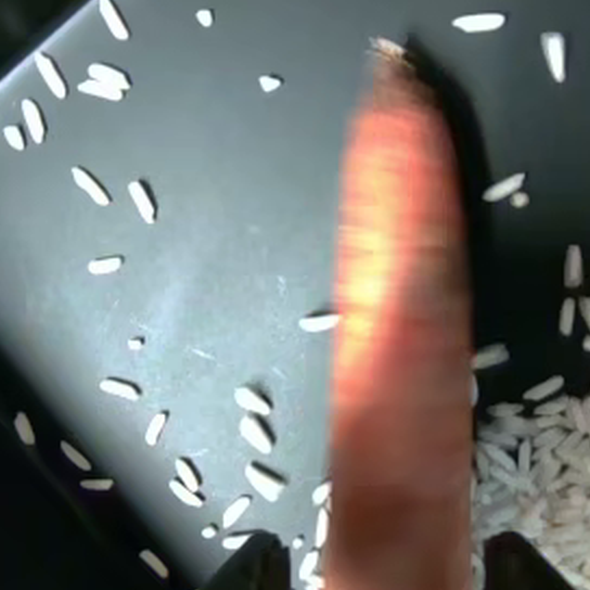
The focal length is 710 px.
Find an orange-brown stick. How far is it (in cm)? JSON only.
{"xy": [404, 306], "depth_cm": 10.7}
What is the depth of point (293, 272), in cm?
11.6
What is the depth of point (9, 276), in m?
0.122
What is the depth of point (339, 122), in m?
0.110
